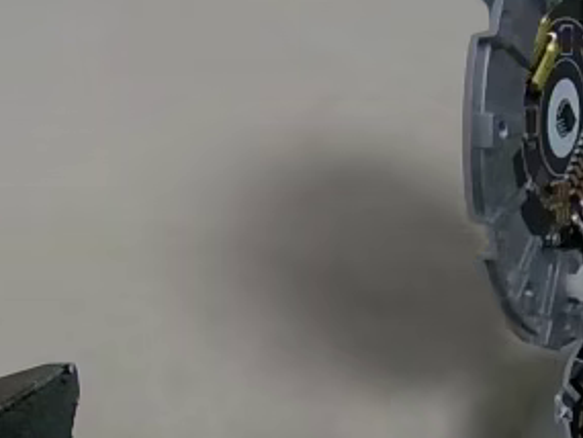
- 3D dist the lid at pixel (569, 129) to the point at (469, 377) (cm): 6
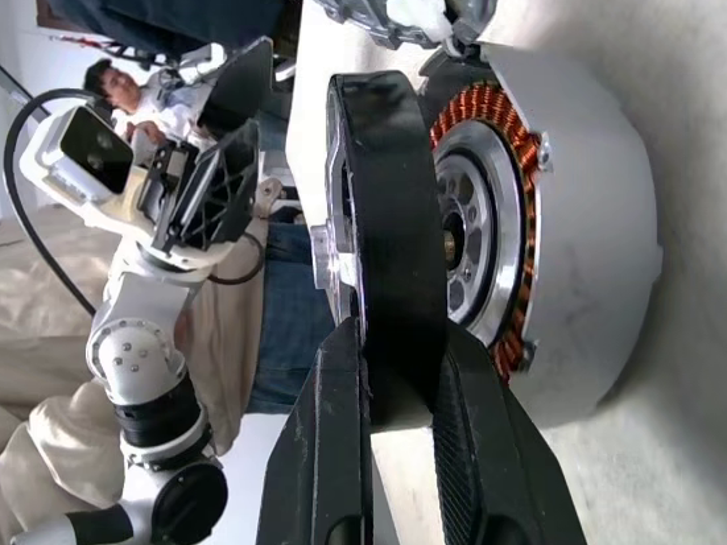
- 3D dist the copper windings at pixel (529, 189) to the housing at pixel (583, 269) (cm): 2
